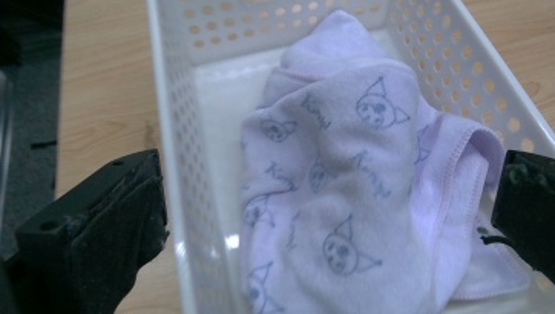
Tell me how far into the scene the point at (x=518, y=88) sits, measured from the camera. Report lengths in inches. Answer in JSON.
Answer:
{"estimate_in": 7}
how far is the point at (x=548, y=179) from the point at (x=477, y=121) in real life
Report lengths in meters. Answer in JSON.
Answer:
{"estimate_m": 0.17}
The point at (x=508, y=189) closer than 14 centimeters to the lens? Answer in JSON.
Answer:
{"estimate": true}
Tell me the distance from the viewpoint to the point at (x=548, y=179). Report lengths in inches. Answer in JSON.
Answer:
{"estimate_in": 3}
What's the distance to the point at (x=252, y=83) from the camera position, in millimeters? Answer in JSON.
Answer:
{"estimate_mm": 299}
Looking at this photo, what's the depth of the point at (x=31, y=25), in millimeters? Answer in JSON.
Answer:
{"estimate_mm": 1224}
